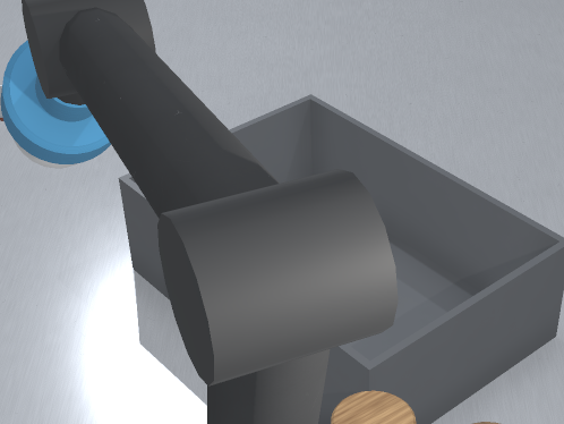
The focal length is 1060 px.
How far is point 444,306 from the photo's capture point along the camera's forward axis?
109.8 centimetres

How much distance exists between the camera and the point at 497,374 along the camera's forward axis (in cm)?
101.2

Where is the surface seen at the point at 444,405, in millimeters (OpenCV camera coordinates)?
(150, 179, 969)

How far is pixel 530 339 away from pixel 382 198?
25.3 cm

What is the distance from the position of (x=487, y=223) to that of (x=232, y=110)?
1.628 ft

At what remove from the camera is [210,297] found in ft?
0.987

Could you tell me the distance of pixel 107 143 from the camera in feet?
2.335

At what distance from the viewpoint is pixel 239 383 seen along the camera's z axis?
0.349 meters

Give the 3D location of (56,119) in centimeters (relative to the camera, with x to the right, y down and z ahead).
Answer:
(-14.6, -6.0, 70.0)

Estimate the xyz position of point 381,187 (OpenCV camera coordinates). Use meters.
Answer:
(0.111, -0.027, 1.183)

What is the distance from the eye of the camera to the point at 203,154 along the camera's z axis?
1.230 feet

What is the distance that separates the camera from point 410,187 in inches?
44.91

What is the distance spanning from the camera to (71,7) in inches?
22.42

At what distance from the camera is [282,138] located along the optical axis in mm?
1225
